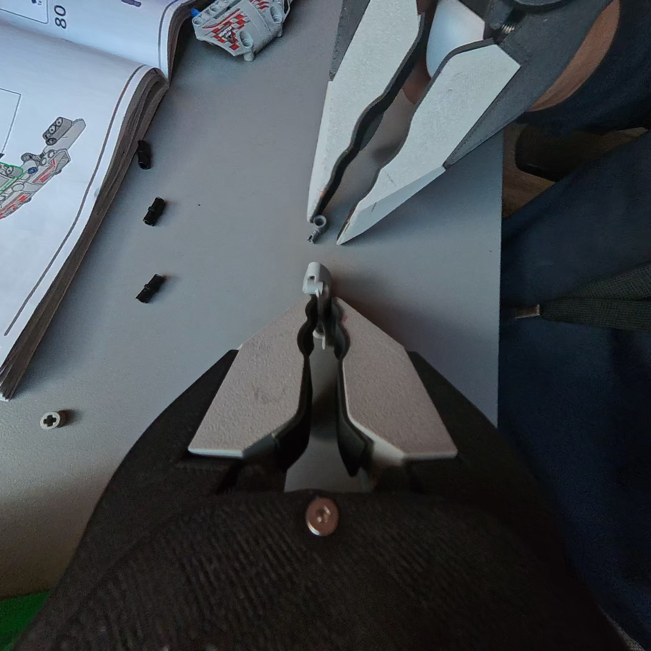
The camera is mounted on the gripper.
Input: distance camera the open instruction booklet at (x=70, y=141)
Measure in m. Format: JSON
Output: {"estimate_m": 0.142}
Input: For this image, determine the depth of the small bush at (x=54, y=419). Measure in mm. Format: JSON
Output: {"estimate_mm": 123}
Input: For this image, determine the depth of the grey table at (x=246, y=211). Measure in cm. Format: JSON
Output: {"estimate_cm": 16.1}
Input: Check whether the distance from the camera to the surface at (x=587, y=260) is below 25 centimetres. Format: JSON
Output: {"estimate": true}
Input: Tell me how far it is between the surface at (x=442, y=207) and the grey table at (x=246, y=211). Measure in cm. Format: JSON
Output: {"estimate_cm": 12.7}
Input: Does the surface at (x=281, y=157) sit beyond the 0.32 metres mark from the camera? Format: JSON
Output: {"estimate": false}
